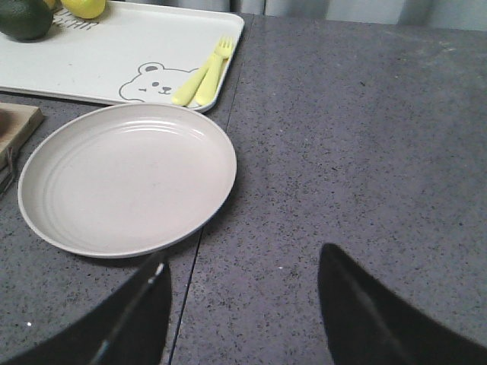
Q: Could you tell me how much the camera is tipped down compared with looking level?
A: Around 47°
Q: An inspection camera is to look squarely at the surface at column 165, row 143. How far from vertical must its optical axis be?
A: Around 3°
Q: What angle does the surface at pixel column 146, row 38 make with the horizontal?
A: Around 0°
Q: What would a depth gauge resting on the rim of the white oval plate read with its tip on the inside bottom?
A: Around 2.5 cm
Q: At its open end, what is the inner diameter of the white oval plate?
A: Around 19.4 cm
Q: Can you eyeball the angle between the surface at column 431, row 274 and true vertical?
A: Around 90°
